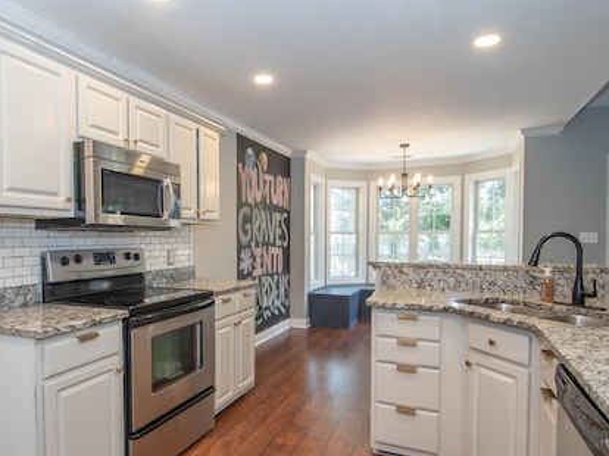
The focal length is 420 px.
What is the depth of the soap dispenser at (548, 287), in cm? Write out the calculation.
Opposite edges: (548, 266), (549, 303)
Actual size: about 19.4 cm
Apparent size = sqrt((549 - 548)^2 + (303 - 266)^2) = 37 px
Distance from the camera = focal length * actual size / apparent size = 420 * 19.4 / 37 = 220.2 cm
